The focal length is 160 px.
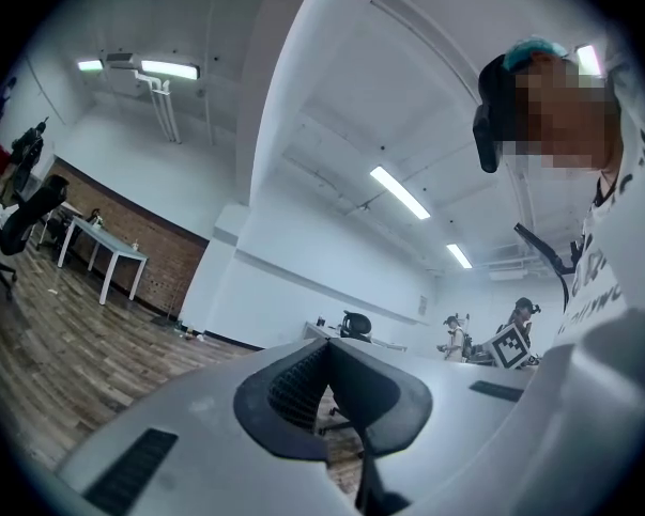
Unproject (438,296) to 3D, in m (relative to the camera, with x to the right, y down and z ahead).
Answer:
(3.738, 1.244, 4.497)

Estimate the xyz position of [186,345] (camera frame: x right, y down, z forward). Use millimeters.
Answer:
(-1672, 1072, 1495)

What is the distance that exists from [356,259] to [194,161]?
365.0 cm

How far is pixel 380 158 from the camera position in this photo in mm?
2265

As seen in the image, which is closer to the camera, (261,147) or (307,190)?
(261,147)

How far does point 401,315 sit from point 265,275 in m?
3.44

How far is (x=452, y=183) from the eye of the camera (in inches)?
81.92

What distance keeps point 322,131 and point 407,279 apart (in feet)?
12.79

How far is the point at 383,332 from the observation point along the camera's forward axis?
3.55 metres

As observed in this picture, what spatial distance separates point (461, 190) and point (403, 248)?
208.4cm

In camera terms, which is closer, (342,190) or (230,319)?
(230,319)

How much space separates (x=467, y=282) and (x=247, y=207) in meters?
5.86

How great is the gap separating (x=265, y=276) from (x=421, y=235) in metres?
3.56

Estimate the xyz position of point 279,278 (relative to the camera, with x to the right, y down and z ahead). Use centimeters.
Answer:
(-74.3, 35.3, 274.7)

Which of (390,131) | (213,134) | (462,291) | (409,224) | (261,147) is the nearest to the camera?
(261,147)

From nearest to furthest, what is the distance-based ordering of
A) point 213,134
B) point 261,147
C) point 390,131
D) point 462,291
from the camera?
point 261,147
point 390,131
point 213,134
point 462,291

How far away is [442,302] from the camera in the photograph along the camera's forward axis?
4.29 metres

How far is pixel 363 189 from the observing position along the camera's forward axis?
2861mm

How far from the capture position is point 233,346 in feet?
7.09

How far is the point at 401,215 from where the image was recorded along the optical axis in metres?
3.16

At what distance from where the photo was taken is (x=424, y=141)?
68.55 inches

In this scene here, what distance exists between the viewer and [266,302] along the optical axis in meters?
2.58

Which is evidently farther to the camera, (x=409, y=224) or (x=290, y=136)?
(x=409, y=224)
